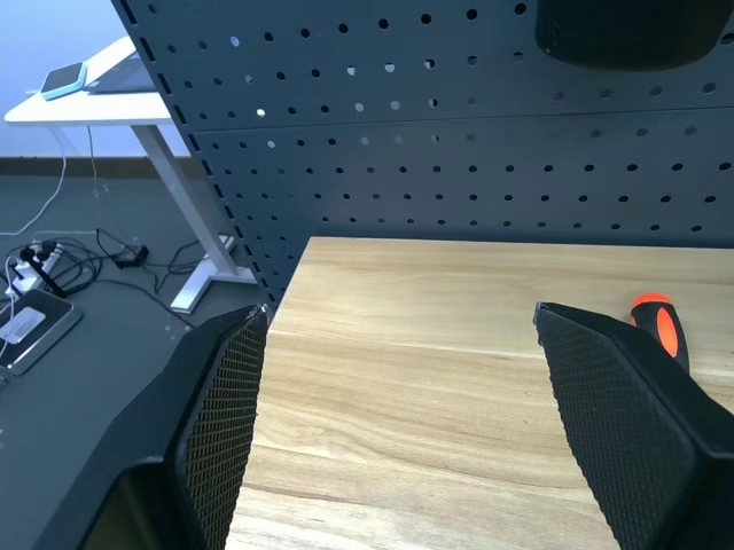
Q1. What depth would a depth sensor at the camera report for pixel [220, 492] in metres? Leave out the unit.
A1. 0.071

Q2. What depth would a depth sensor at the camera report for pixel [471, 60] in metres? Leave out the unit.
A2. 0.259

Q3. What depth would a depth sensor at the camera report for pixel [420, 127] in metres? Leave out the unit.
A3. 0.300

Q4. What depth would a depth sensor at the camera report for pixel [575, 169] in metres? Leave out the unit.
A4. 0.290

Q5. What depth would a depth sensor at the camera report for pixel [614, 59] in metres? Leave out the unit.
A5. 0.153

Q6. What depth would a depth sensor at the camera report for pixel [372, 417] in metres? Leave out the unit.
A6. 0.273

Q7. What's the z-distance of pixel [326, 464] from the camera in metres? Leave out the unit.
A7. 0.258

